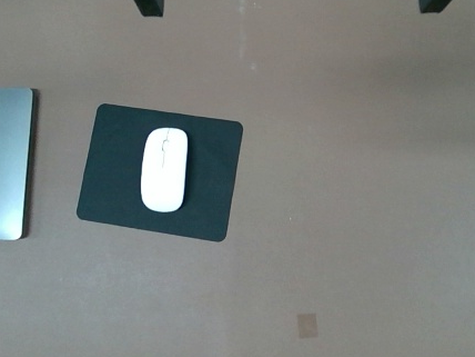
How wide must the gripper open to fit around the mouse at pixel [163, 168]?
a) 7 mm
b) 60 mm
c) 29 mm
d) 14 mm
b
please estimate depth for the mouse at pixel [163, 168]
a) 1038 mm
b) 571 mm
b
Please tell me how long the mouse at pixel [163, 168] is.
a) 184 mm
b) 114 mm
b
